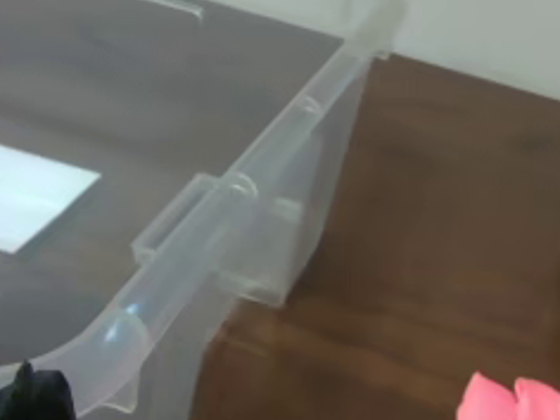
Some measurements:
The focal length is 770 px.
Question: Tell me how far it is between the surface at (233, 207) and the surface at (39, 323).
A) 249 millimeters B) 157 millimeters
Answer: B

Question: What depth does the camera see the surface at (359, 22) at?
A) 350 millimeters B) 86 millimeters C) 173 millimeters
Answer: A

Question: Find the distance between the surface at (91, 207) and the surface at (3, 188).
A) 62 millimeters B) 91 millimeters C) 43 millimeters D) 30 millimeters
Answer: C

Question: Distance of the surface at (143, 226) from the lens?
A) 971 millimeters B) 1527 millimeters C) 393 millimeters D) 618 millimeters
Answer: C

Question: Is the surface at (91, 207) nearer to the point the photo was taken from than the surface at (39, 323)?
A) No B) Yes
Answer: A

